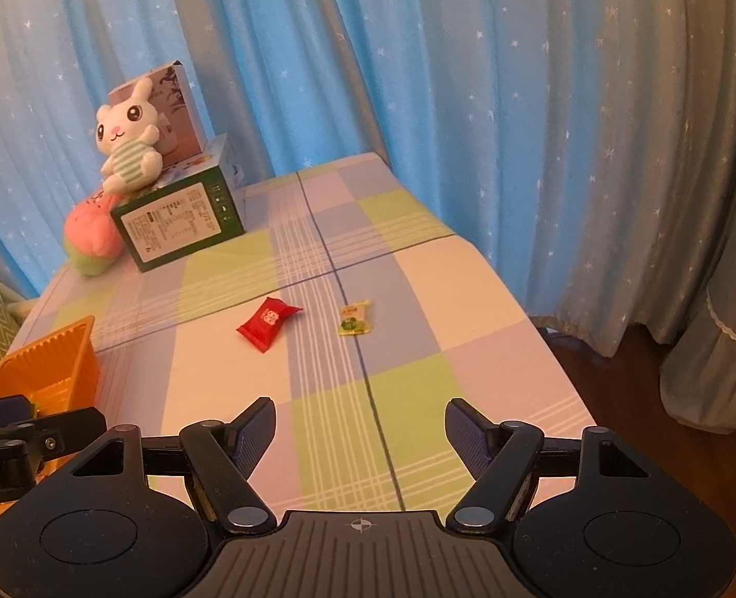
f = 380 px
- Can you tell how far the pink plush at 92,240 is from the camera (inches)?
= 22.2
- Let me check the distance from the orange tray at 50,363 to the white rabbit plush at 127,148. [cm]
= 35.0
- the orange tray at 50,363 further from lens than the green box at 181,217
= No.
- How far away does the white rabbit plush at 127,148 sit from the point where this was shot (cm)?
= 50.0
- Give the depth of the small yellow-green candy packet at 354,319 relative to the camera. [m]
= 0.400
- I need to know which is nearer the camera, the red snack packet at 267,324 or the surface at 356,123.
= red snack packet at 267,324
